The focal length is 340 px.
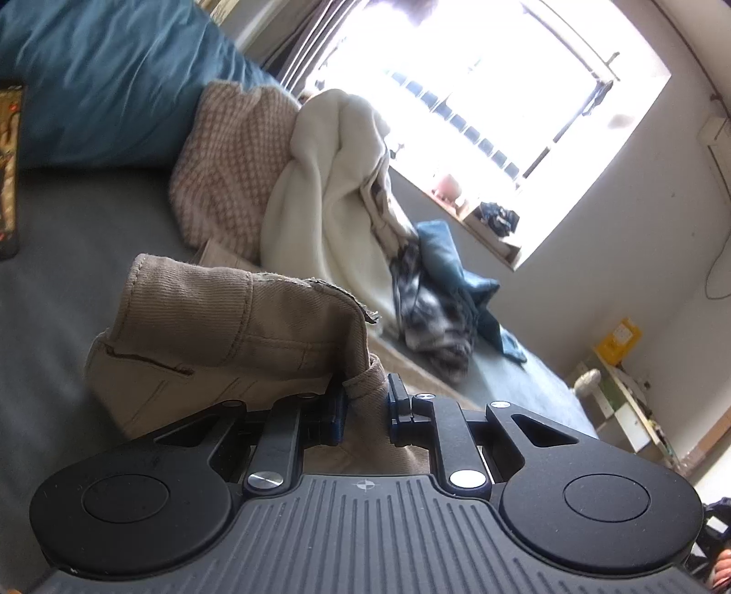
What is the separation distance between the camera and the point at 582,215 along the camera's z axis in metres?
1.532

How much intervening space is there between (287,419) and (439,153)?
7.842 ft

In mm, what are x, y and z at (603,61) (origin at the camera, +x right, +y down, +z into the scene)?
(1557, -1568, 1418)

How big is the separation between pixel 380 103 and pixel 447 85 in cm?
48.7

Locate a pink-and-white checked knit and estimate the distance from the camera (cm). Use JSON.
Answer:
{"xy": [228, 165], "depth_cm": 43.1}

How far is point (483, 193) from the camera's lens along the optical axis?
2227mm

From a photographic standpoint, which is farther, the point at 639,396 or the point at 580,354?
the point at 580,354

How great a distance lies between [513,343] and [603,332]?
1259 millimetres

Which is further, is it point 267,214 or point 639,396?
point 639,396

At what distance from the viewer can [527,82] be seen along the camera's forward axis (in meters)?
1.875

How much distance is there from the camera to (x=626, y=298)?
162.4 cm

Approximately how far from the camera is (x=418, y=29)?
5.114 ft

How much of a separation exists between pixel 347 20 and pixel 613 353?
2.240 meters

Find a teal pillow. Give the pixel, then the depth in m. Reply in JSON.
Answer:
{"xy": [114, 68], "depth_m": 0.235}

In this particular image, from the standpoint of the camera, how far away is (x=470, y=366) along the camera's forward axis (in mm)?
662

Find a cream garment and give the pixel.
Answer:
[329,192]

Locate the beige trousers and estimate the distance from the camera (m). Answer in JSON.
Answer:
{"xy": [219, 333], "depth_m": 0.101}

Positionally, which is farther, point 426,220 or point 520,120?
point 520,120

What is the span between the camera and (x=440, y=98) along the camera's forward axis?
79.68 inches

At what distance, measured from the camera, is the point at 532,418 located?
0.283ft

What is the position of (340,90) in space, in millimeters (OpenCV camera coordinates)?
(-50, -396, 562)
